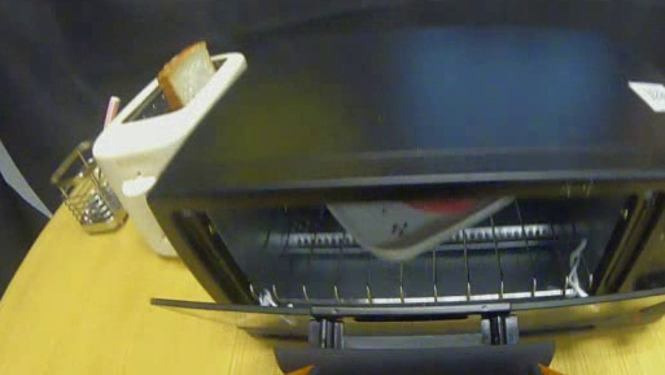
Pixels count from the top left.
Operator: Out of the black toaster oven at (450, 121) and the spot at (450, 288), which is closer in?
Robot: The black toaster oven at (450, 121)
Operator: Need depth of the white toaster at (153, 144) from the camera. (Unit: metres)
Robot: 0.298 metres
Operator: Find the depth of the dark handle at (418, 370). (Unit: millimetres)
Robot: 133 millimetres
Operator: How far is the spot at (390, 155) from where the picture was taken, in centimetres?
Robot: 18.2 centimetres
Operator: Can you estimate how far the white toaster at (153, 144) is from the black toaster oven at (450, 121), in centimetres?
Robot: 22.0 centimetres
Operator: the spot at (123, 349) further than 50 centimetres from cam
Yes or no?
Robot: No
